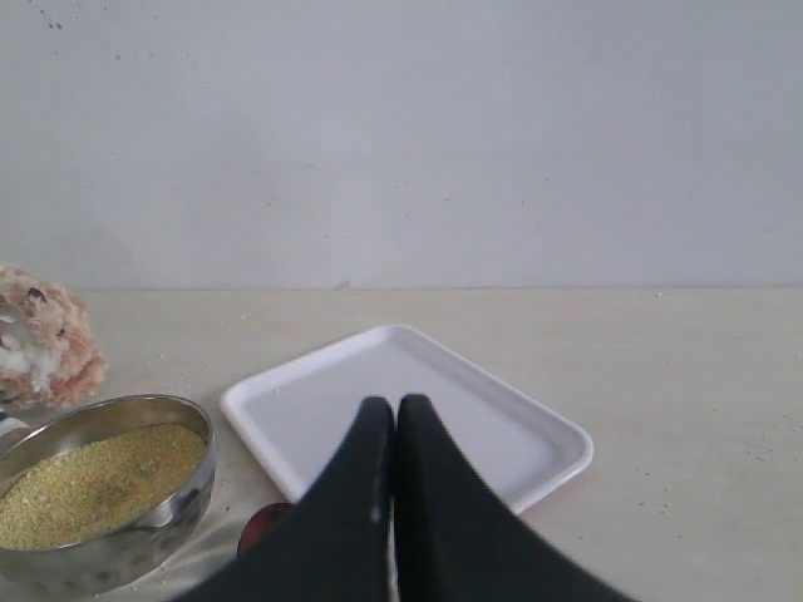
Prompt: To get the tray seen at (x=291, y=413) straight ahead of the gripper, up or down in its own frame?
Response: The gripper should go down.

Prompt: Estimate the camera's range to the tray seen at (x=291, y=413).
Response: Estimated at 51.1cm.

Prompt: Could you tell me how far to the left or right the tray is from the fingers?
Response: Maybe 8.4cm to the left.

